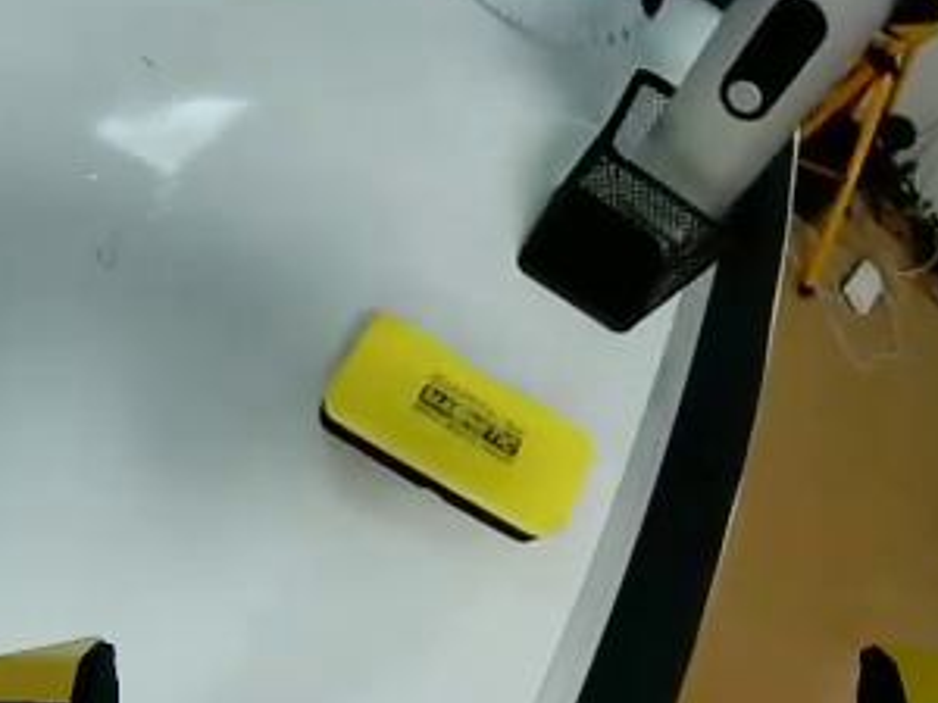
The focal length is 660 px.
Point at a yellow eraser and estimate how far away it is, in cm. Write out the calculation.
Pixel: (420, 410)
Endpoints: (345, 363), (576, 501)
Size in pixels = √((576 - 345)² + (501 - 363)²) = 269 px
Actual size ≈ 11.1 cm
Distance = focal length · actual size / size in pixels = 660 · 11.1 / 269 = 27.2 cm
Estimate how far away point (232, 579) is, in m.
0.231
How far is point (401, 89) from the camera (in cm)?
36.0
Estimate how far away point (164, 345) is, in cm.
25.6
